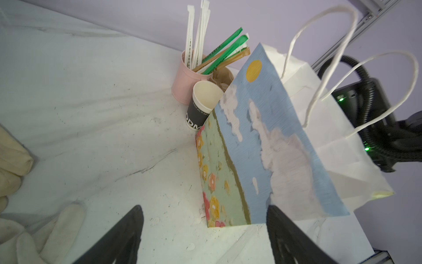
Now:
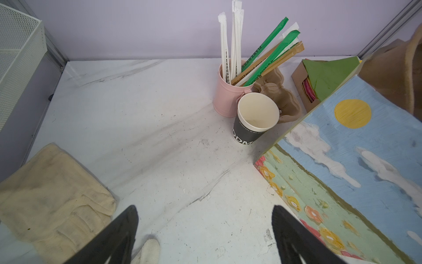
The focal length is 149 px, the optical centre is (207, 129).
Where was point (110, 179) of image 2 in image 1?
[30, 137]
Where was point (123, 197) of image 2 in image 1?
[45, 158]
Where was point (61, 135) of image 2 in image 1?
out of view
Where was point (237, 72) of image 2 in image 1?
[198, 63]
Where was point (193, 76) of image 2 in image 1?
[156, 60]
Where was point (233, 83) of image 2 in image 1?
[192, 71]
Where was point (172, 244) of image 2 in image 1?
[101, 212]
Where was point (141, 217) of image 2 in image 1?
[66, 182]
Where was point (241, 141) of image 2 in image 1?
[192, 124]
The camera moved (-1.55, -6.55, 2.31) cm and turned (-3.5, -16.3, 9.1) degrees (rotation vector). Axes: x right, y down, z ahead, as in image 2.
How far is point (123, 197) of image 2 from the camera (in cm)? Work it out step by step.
Match in image 1: (45, 158)
Lens distortion: small, but non-square pixels can throw off triangulation
Depth by eye ≈ 31.6 cm
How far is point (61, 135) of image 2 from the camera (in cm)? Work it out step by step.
Match in image 1: out of view, so can't triangulate
Depth by eye ≈ 36.6 cm
